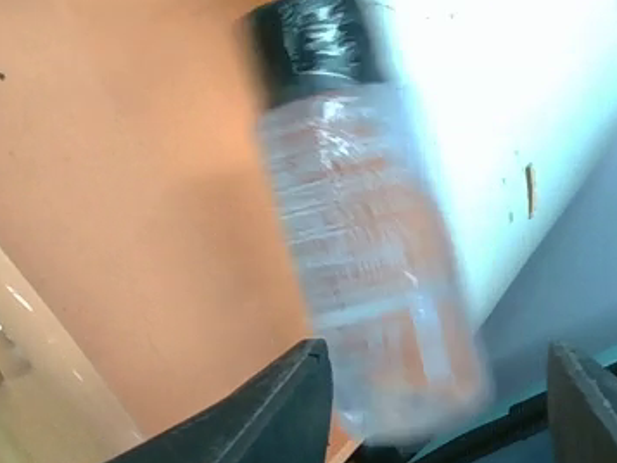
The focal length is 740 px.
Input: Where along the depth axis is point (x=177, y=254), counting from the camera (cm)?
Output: 24.5 centimetres
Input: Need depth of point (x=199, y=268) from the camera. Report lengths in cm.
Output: 24.9 centimetres
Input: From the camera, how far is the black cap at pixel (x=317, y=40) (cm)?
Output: 18.0 centimetres
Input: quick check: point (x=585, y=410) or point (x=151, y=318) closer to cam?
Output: Point (x=585, y=410)
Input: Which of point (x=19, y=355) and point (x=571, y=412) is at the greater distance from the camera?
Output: Point (x=19, y=355)
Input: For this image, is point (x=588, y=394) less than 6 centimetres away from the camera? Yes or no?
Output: No
